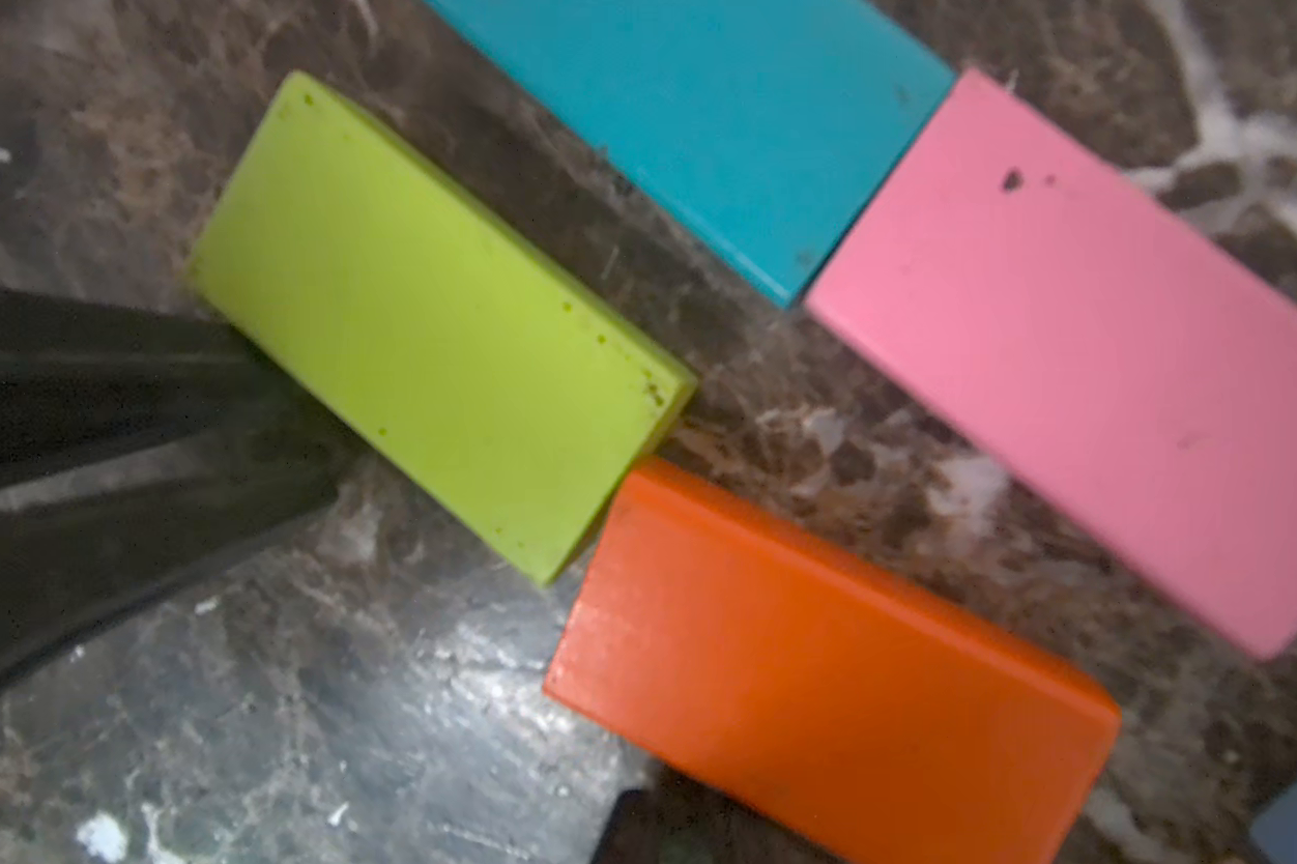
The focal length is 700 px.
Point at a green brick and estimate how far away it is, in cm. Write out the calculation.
Position in the image: (494, 379)
Edges: (235, 172), (619, 482)
Apparent size = sqrt((619 - 235)^2 + (482 - 172)^2) = 494 px
Physical size: about 6.0 cm
Depth = focal length * physical size / apparent size = 700 * 6.0 / 494 = 8.5 cm
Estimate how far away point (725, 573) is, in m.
0.081
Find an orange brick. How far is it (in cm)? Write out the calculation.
Position in the image: (784, 668)
Edges: (588, 573), (1072, 822)
Apparent size = sqrt((1072 - 588)^2 + (822 - 573)^2) = 544 px
Physical size: about 6.0 cm
Depth = focal length * physical size / apparent size = 700 * 6.0 / 544 = 7.7 cm
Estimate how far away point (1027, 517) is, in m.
0.090
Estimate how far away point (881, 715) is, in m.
0.079
